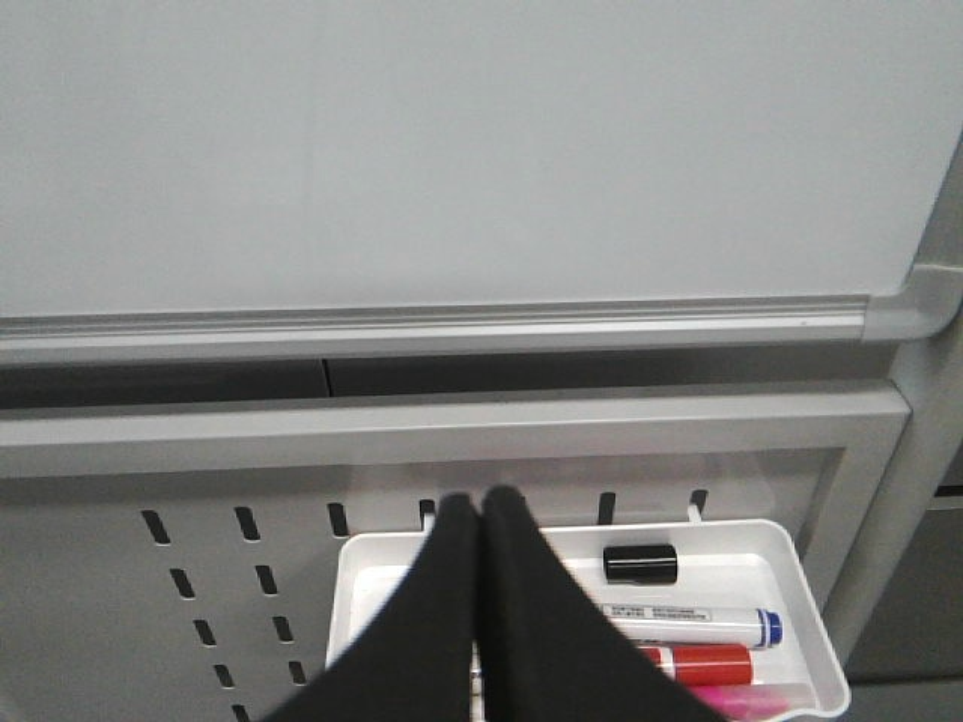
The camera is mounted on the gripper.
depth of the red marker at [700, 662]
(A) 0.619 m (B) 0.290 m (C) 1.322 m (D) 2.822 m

B

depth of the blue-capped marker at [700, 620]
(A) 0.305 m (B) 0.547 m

A

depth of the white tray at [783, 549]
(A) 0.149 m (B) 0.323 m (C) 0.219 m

B

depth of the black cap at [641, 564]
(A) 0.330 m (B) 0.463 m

A

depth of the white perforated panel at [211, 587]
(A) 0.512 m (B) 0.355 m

B

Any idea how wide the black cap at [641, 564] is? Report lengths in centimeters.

1.7 cm.

